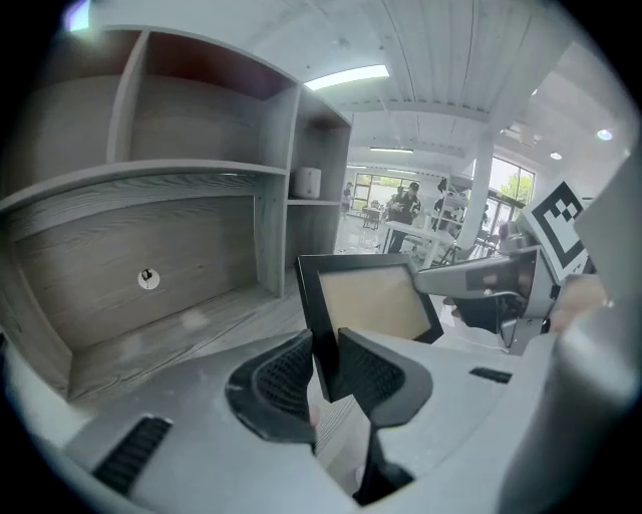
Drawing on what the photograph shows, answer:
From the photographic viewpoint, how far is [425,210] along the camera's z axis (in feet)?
9.98

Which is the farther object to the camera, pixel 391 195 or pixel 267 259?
pixel 391 195

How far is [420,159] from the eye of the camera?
9.689 feet

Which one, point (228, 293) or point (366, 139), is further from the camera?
point (366, 139)

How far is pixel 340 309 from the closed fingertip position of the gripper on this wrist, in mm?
14

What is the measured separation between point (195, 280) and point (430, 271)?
0.48m

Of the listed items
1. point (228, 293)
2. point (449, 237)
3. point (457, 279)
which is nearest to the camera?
point (457, 279)

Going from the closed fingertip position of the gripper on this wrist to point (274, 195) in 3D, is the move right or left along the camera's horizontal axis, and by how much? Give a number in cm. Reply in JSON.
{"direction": "left", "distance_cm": 12.6}

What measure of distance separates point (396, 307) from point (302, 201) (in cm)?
32.9

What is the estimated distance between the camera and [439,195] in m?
2.83

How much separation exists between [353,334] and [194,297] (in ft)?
1.45

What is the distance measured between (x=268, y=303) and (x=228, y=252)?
0.603 ft

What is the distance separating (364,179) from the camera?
402.0 centimetres

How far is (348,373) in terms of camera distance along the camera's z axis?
93 millimetres

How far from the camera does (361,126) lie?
2.74 m

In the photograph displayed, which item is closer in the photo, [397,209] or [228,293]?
[228,293]

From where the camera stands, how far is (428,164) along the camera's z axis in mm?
2870

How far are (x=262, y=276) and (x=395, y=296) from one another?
0.42 metres

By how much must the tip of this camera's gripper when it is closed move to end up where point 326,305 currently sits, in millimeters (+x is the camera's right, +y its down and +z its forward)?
(-5, -14, 6)

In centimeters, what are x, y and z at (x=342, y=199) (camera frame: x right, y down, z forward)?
(6.9, -20.2, 51.7)

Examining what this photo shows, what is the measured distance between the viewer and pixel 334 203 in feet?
1.61

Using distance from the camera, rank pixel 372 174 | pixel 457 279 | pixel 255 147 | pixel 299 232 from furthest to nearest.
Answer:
pixel 372 174, pixel 299 232, pixel 255 147, pixel 457 279

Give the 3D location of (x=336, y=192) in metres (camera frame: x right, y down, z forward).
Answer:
(0.047, -0.226, 0.512)

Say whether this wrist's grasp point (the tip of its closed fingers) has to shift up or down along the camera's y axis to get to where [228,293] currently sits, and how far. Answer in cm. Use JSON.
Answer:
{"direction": "down", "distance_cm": 6.0}

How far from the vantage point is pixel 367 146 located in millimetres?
3461

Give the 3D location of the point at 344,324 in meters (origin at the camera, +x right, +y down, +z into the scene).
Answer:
(0.017, 0.055, 0.115)

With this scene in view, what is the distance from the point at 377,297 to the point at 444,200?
399.1 centimetres
